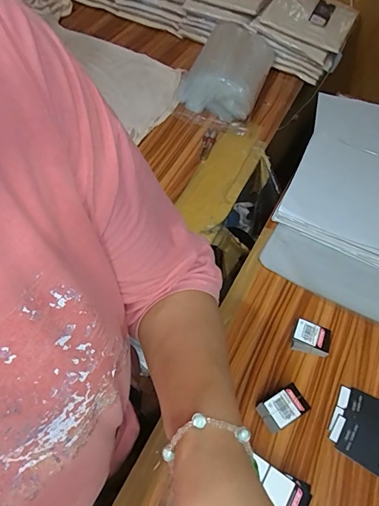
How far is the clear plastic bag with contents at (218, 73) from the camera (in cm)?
90.7
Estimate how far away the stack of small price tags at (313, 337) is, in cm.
56.1
